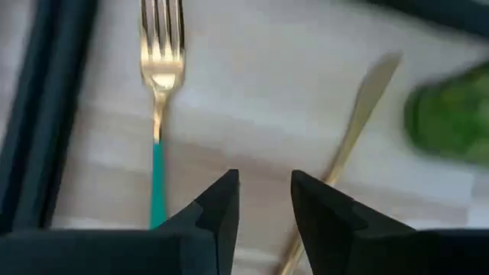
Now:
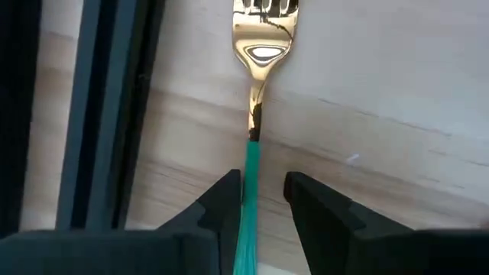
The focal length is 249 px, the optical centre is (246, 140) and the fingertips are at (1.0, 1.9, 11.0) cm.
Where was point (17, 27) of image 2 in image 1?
out of view
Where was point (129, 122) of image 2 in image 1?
[59, 134]
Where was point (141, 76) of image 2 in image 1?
[72, 97]
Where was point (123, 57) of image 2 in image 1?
[59, 83]
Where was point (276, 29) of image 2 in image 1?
[170, 66]
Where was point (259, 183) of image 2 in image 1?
[166, 171]
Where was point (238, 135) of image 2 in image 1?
[148, 138]
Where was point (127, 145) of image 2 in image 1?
[59, 151]
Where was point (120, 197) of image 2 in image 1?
[48, 198]
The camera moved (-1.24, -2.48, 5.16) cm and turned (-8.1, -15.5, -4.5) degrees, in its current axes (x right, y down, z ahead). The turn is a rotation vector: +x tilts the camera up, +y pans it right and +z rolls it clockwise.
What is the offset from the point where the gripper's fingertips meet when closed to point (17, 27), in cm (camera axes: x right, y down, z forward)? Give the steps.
Match in image 1: out of view, so can't triangulate
Estimated depth ≈ 10.6 cm
Right of the camera = (x − centre x) × depth / focal length = (17 − 246) × 10.6 / 249 = -9.7 cm
Down from the camera = (y − centre y) × depth / focal length = (27 − 140) × 10.6 / 249 = -4.8 cm
From the fingertips = (right, down, depth) − fingertips = (-9.7, -4.8, 10.6) − (1.0, 1.9, 11.0) = (-10.7, -6.7, -0.4) cm
Between the fingers? no
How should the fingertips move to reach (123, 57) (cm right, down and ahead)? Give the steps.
Match in image 1: (59, 83)
Lens distortion: small, but the shift is too small to rely on once the turn is undone
Estimated depth ≈ 9.4 cm
Right of the camera = (x − centre x) × depth / focal length = (123 − 246) × 9.4 / 249 = -4.6 cm
Down from the camera = (y − centre y) × depth / focal length = (57 − 140) × 9.4 / 249 = -3.1 cm
From the fingertips = (right, down, depth) − fingertips = (-4.6, -3.1, 9.4) − (1.0, 1.9, 11.0) = (-5.6, -5.0, -1.6) cm
Between the fingers? no
